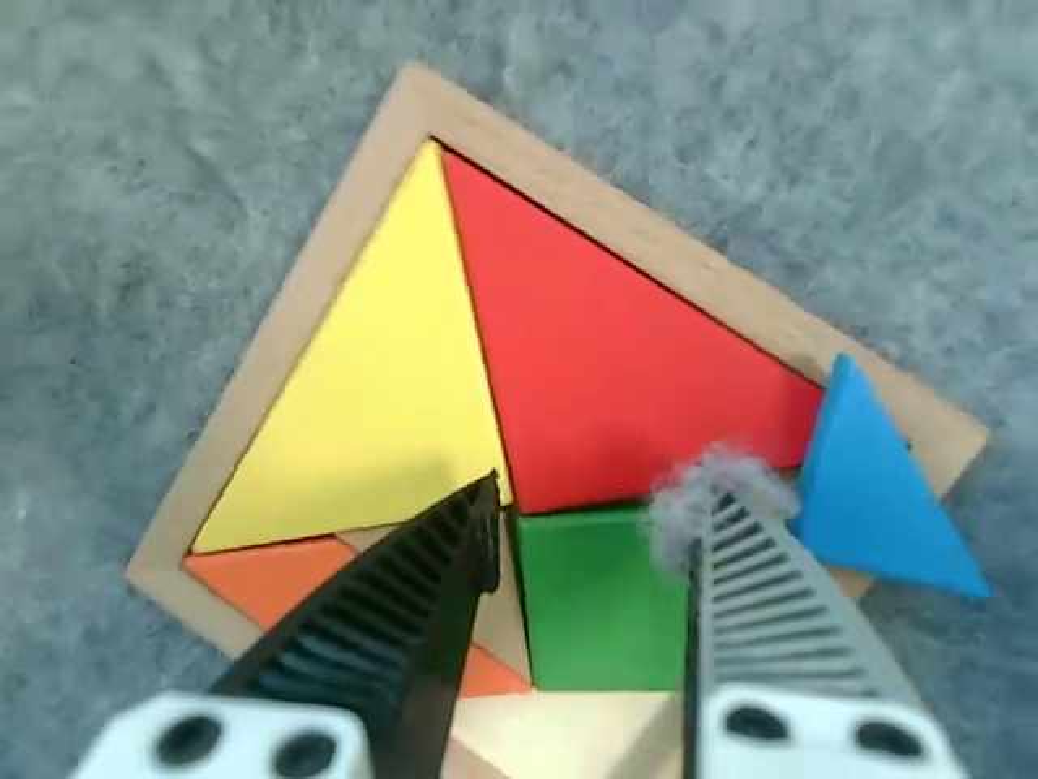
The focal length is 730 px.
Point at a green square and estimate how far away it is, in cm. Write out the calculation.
Pixel: (592, 599)
Endpoints: (593, 509), (614, 689)
Span in pixels = sqrt((614 - 593)**2 + (689 - 509)**2) = 181 px
Actual span ~ 3.6 cm
Distance = focal length * actual span / span in pixels = 730 * 3.6 / 181 = 14.5 cm
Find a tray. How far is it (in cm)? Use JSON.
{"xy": [320, 284], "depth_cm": 14.2}
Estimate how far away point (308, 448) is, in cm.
14.6
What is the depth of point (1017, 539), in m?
0.136
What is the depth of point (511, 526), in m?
0.142
